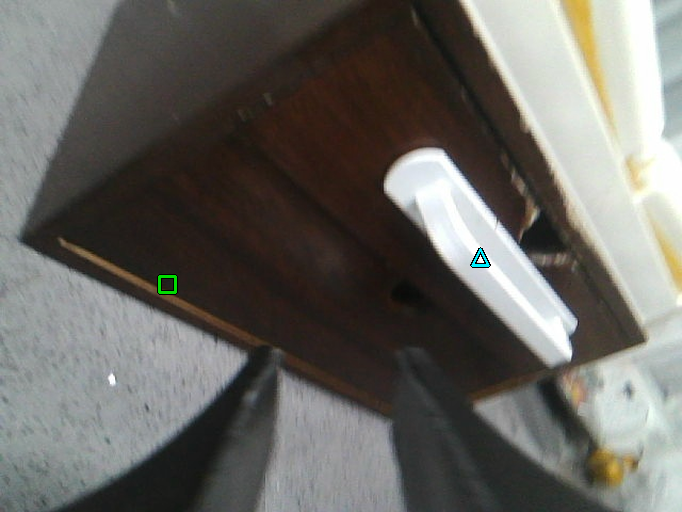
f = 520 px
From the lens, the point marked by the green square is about 26.4 centimetres away.
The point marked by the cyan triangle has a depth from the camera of 22.5 centimetres.
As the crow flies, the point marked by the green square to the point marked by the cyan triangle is 15.2 centimetres.
